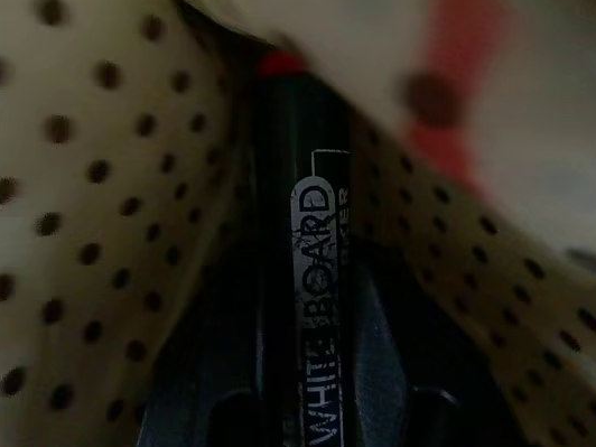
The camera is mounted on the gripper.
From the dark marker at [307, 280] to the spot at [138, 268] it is 1.2 inches.
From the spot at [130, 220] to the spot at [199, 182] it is 0.6 inches.
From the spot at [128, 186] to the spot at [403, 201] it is 2.4 inches.
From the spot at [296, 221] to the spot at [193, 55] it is 1.3 inches.
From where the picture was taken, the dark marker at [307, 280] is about 3.3 inches away.
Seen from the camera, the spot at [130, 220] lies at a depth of 2.8 inches.
